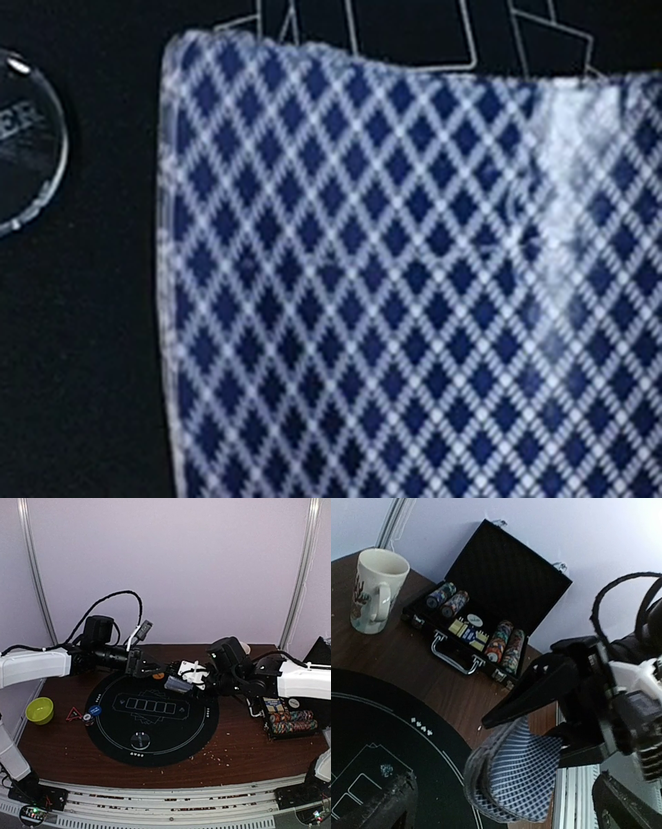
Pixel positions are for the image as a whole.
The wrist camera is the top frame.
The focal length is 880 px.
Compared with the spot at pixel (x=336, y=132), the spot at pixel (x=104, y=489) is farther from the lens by 7 in.
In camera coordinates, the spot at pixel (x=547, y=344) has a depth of 3 in.
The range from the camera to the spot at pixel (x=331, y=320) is 3 in.
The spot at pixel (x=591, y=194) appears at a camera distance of 3 in.
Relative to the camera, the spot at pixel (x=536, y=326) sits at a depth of 3 in.
